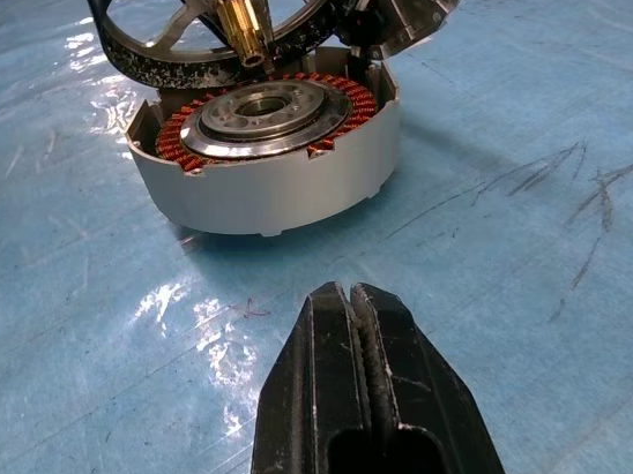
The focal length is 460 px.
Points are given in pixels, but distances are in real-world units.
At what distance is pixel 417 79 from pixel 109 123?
164mm

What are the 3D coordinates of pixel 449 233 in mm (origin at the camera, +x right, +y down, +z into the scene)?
(40, -1, 141)

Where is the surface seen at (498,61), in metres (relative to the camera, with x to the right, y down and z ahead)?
(0.083, -0.081, 0.216)

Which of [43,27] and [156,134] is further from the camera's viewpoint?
[43,27]

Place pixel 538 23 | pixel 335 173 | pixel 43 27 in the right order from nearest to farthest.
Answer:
pixel 335 173, pixel 538 23, pixel 43 27

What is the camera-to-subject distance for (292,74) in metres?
0.175

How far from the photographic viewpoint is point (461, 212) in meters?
0.147

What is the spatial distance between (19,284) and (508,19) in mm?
263

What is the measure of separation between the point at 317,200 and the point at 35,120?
0.231 m

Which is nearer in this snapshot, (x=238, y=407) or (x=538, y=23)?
(x=238, y=407)

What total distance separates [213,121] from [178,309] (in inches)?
2.36

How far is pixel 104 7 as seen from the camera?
14.1cm

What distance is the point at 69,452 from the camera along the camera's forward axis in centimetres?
10.8

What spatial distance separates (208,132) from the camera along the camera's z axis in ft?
0.467

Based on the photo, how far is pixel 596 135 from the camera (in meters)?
0.163

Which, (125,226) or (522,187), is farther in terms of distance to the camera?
(125,226)

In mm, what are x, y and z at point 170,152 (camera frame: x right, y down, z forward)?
(-46, -26, 141)

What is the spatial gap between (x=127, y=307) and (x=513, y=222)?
121 mm

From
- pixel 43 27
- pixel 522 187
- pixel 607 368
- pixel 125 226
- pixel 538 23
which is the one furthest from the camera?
pixel 43 27

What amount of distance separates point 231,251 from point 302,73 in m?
0.074

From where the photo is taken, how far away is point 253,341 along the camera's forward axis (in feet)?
0.406

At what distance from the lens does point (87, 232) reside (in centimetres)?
17.5

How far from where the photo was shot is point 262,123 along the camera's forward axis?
139 millimetres
